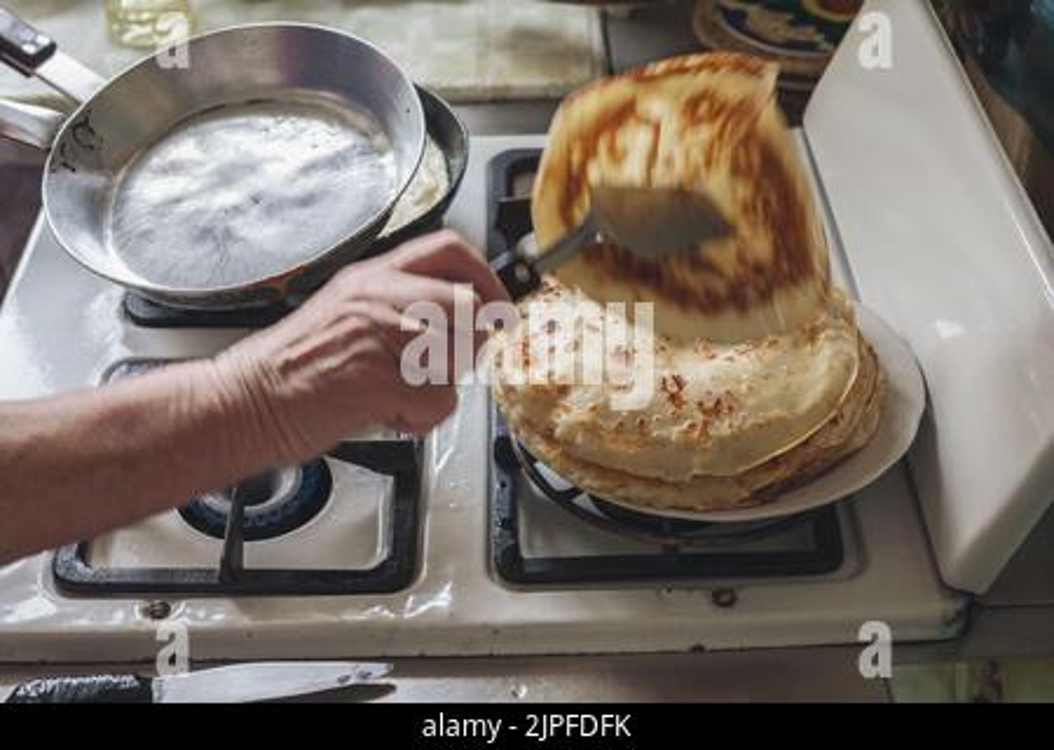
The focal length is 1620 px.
<question>Kindly provide the distance between the burner grate at x=249, y=528 and the metal spatula at x=624, y=228. [meters]</question>
<answer>0.308 m</answer>
